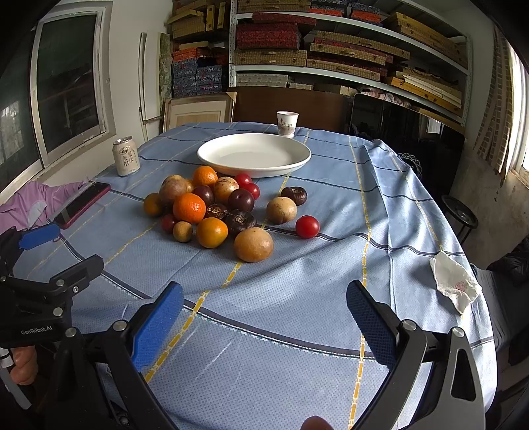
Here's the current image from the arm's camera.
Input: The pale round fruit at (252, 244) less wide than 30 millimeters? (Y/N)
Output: N
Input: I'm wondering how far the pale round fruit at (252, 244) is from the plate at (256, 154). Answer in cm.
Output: 32.6 centimeters
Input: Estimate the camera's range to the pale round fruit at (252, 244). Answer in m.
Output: 0.225 meters
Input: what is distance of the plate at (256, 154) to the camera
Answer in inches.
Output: 19.1 inches
